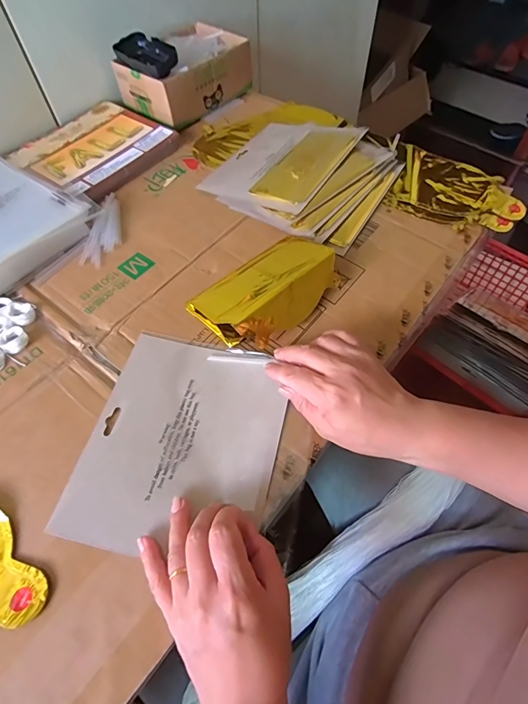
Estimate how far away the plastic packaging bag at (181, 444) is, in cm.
35.0
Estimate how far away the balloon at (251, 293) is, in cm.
41.0
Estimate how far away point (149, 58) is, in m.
0.549
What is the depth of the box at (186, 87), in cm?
61.6
